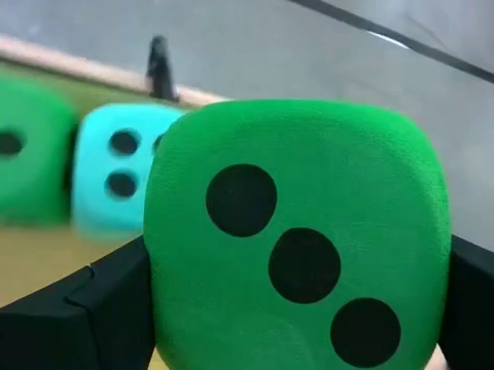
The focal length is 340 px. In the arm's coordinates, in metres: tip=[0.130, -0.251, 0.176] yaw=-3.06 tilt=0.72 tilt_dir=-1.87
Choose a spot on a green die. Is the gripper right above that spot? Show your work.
Green die: at (7, 121)
Where the gripper would land: (298, 241)
Gap right in the image ≈ -0.129 m
Gap up in the image ≈ 0.071 m
Image right, in the arm's axes = (cos(yaw), sin(yaw)) = (cos(-3.06), sin(-3.06)) = (-0.997, -0.082)
Image up, in the arm's axes = (-sin(yaw), cos(yaw)) = (0.082, -0.997)
Move = gap right · image right + gap up · image up = -0.129 · (-0.997, -0.082) + 0.071 · (0.082, -0.997) = (0.134, -0.060) m
Goal = tip + move = (0.130, -0.251) + (0.134, -0.060) = (0.264, -0.311) m
Length of the move = √(0.134² + (-0.060)²) = 0.147 m
Lined up (within 0.02 m)? 0.147 ≥ 0.02, so no
